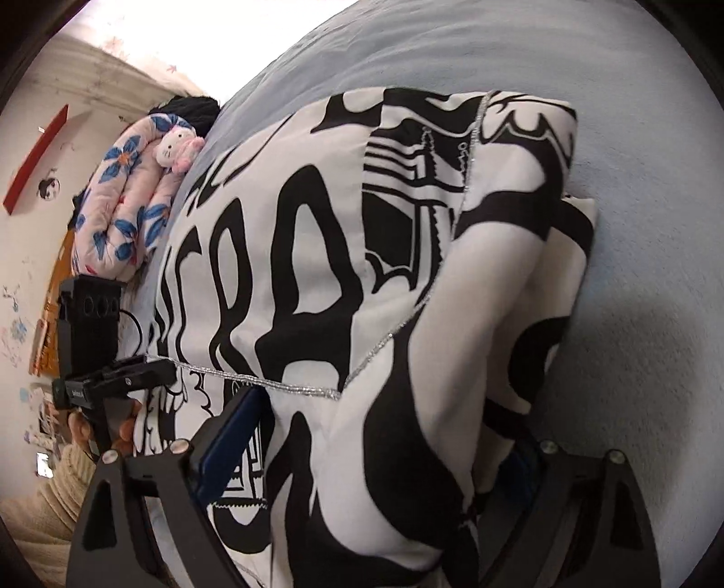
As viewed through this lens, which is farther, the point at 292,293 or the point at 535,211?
the point at 292,293

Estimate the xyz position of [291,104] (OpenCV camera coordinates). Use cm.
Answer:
(-9.3, -27.2, 28.1)

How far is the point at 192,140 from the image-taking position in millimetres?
711

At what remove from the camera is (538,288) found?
0.230 ft

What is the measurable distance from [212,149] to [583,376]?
0.822 metres

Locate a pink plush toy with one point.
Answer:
(178, 147)

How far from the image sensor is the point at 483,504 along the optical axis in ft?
0.221

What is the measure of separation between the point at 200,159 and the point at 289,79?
18.85 inches

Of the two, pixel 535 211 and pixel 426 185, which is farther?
pixel 426 185

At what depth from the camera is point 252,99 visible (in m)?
0.494

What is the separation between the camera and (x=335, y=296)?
3.65 inches

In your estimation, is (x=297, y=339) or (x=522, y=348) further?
(x=297, y=339)

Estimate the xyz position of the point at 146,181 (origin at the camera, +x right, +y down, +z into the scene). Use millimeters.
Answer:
(-773, -467, 687)

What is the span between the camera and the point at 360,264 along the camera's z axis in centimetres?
8.8

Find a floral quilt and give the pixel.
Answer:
[122,212]

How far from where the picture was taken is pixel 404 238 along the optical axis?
0.083 m

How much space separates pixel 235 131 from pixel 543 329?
637 mm

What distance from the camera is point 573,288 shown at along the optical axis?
68 millimetres

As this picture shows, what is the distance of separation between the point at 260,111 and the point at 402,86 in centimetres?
36.4
